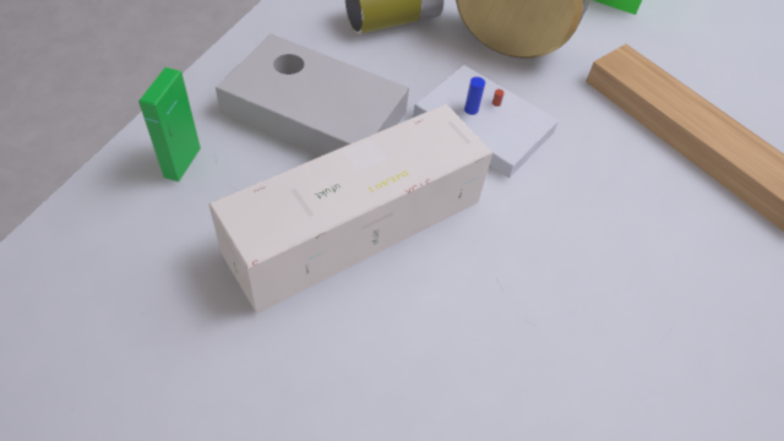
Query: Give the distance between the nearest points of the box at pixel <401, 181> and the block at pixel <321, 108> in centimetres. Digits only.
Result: 1.0
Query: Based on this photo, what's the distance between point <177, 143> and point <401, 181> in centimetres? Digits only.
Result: 12.4
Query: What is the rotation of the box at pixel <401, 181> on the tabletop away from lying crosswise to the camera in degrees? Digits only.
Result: 33
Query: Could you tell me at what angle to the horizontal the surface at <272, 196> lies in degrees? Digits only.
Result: 0
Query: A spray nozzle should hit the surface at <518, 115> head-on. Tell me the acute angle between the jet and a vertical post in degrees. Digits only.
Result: 0
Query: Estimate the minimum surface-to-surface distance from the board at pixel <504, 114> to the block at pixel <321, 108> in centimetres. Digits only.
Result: 0.5
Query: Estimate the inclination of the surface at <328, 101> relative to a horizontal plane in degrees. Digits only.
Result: 0
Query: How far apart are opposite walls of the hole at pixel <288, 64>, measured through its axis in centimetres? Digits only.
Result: 1.9
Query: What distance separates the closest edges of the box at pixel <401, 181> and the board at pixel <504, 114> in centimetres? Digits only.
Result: 1.6
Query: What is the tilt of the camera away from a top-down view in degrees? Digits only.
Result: 37
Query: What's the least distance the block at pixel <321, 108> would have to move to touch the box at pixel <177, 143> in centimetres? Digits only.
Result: 3.0
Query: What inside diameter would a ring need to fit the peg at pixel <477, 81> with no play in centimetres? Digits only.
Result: 0.9
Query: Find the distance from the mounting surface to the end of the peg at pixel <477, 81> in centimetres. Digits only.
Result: 2.2
